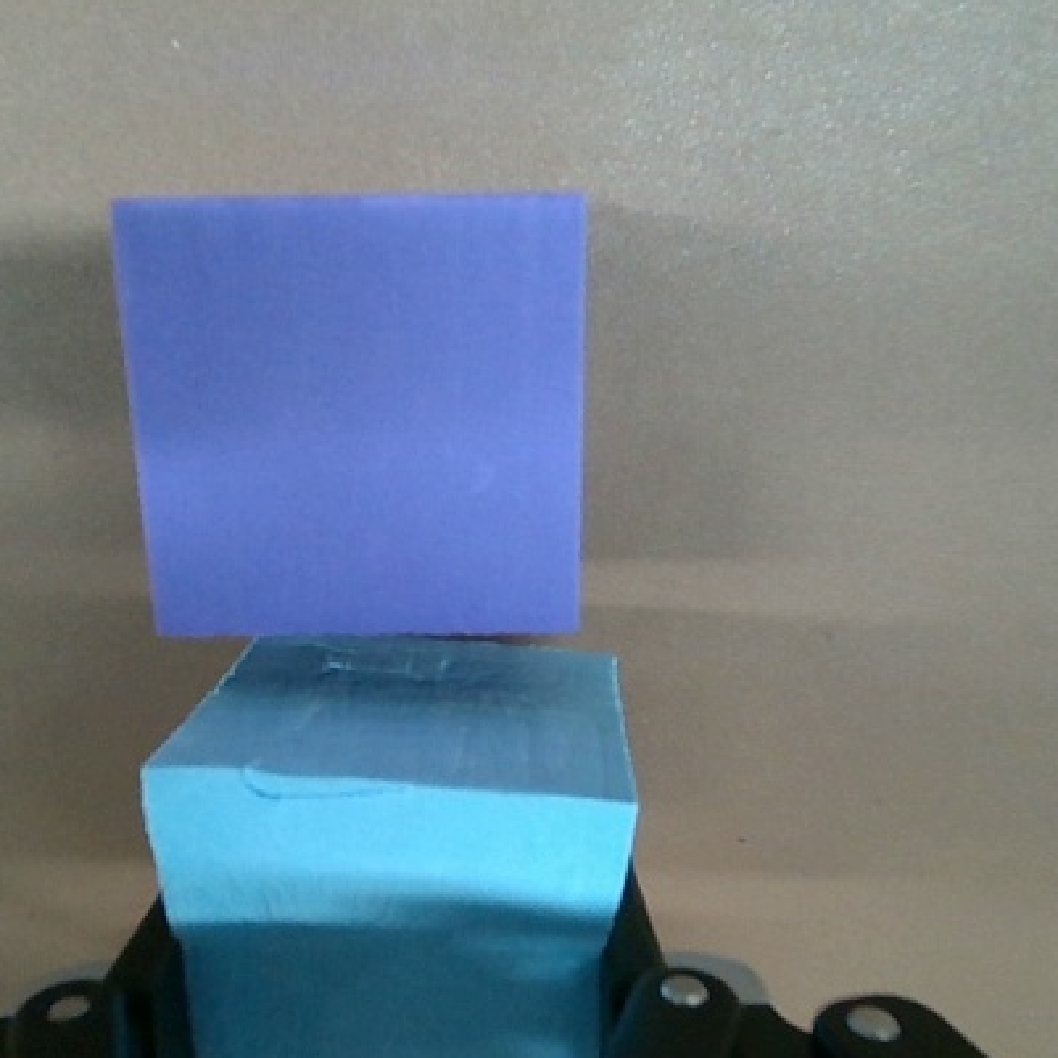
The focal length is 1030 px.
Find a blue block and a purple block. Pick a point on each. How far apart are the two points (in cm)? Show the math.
Blue block: at (394, 824), depth ≈ 12.9 cm
Purple block: at (357, 365), depth ≈ 12.6 cm
Offset across the image ≈ 5.8 cm
Depth offset = 12.9 - 12.6 = 0.3 cm
Distance = √(offset across the image² + depth offset²) = √(5.8² + 0.3²) = 5.8 cm
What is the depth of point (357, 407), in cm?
12.7
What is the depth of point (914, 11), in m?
0.170
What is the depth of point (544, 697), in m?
0.162
